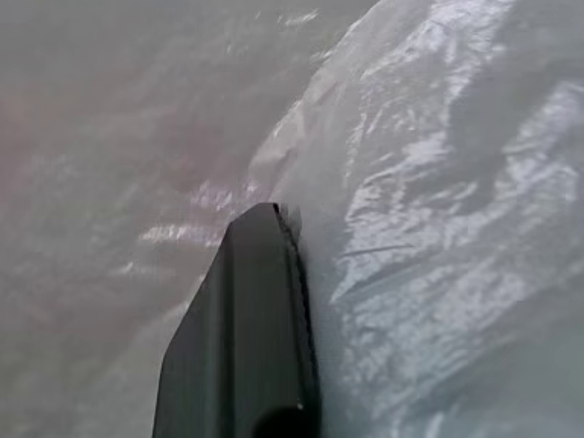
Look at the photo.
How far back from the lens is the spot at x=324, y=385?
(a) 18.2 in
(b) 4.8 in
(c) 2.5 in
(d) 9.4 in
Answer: (c)
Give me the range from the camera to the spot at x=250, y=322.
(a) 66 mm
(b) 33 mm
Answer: (a)
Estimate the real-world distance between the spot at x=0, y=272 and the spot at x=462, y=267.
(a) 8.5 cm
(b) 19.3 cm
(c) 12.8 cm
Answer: (a)
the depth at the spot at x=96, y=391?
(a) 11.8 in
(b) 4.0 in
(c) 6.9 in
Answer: (b)
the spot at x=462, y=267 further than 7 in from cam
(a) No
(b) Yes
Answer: (a)
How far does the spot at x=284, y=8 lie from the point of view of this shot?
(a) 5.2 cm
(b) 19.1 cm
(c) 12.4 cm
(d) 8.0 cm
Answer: (c)
